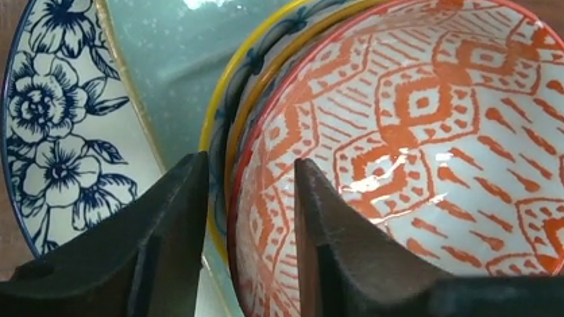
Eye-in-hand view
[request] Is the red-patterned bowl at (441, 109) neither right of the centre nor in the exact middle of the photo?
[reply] no
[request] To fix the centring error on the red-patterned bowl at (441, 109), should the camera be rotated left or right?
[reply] right
